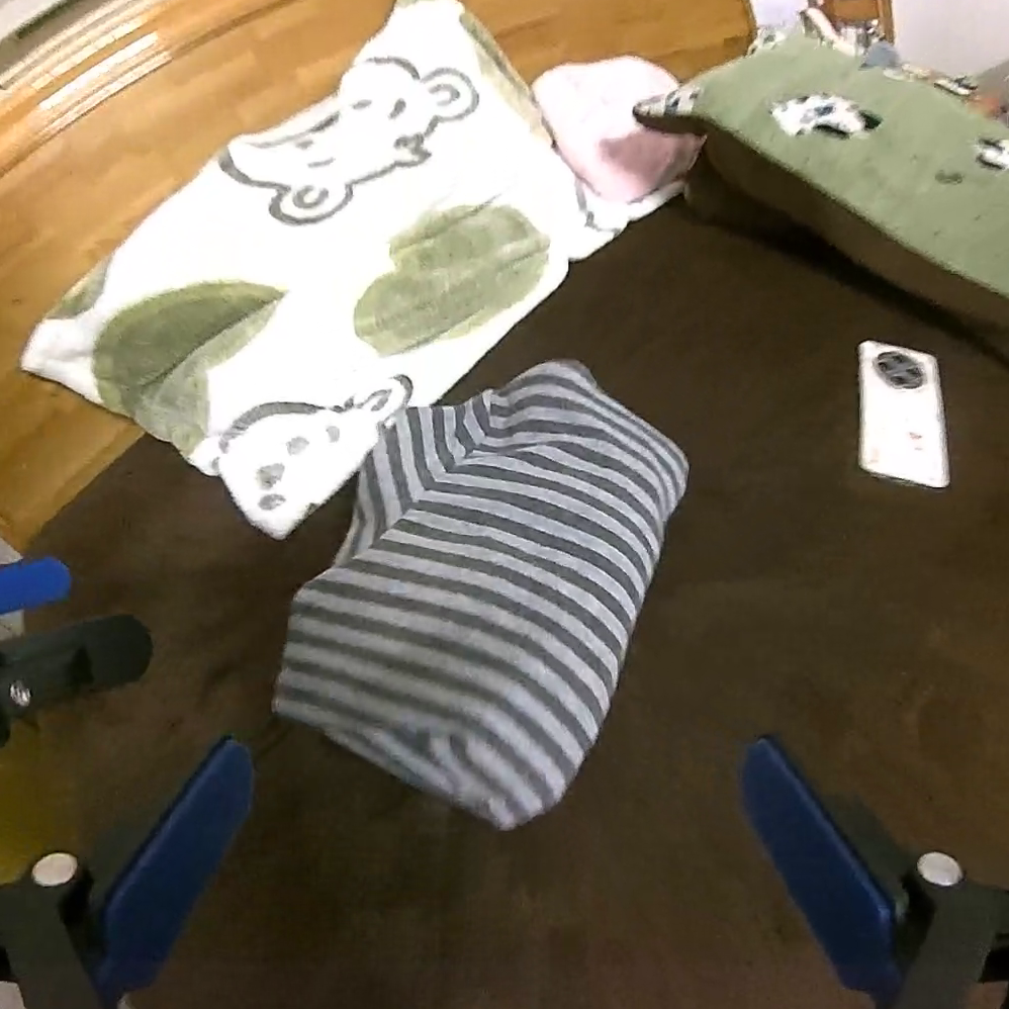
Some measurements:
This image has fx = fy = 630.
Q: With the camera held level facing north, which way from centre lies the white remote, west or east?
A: east
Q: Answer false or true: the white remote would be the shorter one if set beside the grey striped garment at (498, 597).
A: true
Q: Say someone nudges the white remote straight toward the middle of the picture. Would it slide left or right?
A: left
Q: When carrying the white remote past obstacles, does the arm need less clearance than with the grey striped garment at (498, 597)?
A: yes
